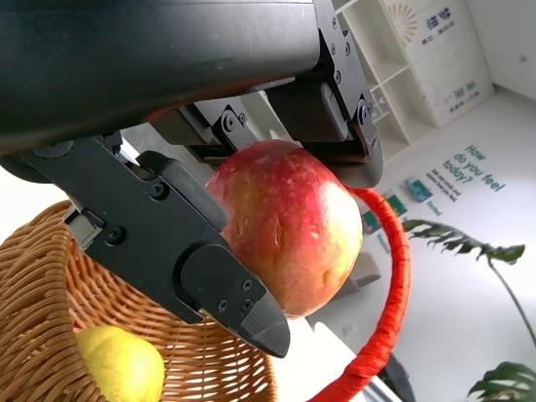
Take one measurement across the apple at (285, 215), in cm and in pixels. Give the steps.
Physical size ≈ 6.5 cm
Edge pixels: (233, 155), (343, 283)
Size in the image = √((343 − 233)² + (283 − 155)²) = 169 px
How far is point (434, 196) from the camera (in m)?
3.473
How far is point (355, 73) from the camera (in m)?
0.132
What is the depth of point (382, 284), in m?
3.027
